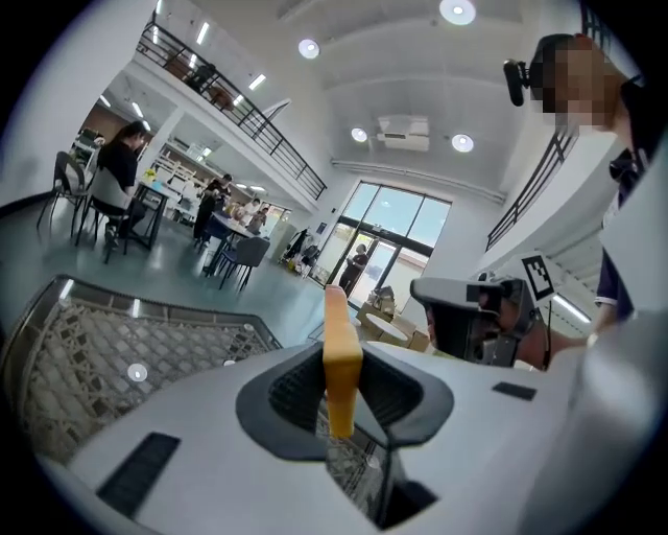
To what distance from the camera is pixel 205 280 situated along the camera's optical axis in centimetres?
160.8

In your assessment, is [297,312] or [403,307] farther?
[403,307]

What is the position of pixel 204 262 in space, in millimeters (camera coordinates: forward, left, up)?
(1988, 2002, 63)

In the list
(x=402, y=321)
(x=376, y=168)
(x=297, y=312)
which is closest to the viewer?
(x=297, y=312)

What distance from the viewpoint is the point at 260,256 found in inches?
74.20

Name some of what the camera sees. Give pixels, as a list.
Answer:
- slice (340,355)

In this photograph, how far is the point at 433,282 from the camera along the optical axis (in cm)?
16.0

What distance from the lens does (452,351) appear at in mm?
153

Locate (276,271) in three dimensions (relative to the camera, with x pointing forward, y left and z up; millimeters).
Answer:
(4198, 1654, -117)

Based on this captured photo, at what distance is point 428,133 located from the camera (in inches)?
119.44

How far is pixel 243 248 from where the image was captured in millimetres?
1637

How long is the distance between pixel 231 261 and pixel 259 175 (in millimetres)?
4090

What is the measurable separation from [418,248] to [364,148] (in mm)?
4273

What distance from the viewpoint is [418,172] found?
402.0 centimetres

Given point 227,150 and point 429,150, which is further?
point 429,150

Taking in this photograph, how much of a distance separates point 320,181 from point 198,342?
6.372 m

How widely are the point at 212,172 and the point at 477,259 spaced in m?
7.168

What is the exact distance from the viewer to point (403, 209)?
15.265 feet
